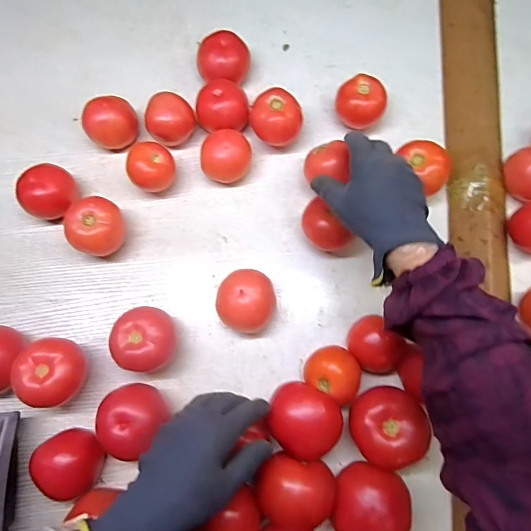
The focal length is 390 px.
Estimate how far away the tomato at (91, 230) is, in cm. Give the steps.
Edges: (63, 226), (126, 226)
Physical size ≈ 7.7 cm
Size in the image = 126 − 63 = 63 px
Distance = focal length × physical size / size in the image = 390 × 7.7 / 63 = 47.7 cm
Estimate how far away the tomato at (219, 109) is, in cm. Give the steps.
Edges: (195, 106), (249, 106)
Physical size ≈ 7.1 cm
Size in the image = 249 − 195 = 54 px
Distance = focal length × physical size / size in the image = 390 × 7.1 / 54 = 51.3 cm
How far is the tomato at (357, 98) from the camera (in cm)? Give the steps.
Edges: (360, 73), (361, 130)
Physical size ≈ 7.5 cm
Size in the image = √((361 − 360)² + (130 − 73)²) = 57 px
Distance = focal length × physical size / size in the image = 390 × 7.5 / 57 = 51.3 cm
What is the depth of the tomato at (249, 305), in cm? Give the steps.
Edges: (246, 269), (246, 334)
Physical size ≈ 7.5 cm
Size in the image = 334 − 269 = 65 px
Distance = focal length × physical size / size in the image = 390 × 7.5 / 65 = 45.0 cm
